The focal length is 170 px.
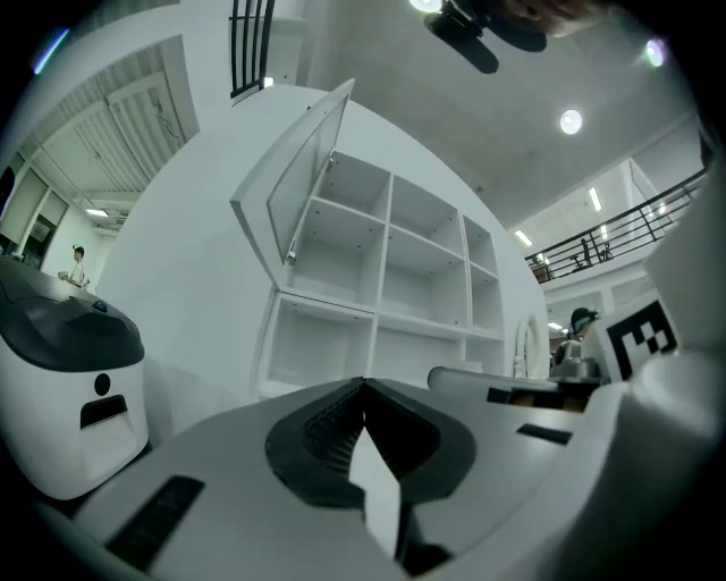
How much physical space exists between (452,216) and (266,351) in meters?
0.993

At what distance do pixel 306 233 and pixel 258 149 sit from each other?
30.94 inches

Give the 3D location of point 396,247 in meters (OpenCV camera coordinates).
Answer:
(0.143, -0.180, 0.692)

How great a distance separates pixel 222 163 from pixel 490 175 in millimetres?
5761

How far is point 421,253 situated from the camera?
700 millimetres

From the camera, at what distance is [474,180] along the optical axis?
3851mm

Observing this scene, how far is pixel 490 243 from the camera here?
0.837 metres

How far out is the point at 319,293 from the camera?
68.3 cm

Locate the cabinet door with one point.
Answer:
(296, 187)

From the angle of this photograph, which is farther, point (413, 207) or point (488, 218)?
point (488, 218)

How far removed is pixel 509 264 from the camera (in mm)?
1354

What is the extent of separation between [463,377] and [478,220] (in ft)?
5.599

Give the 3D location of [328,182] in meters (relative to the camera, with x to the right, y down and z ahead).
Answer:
(-0.166, -0.542, 0.758)

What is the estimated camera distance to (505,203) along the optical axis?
403.1cm

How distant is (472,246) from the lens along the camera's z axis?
94.5 centimetres

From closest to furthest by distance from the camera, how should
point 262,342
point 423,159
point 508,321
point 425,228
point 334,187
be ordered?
point 262,342, point 334,187, point 425,228, point 508,321, point 423,159

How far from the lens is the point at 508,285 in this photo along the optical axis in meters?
1.237

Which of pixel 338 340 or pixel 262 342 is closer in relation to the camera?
pixel 262 342
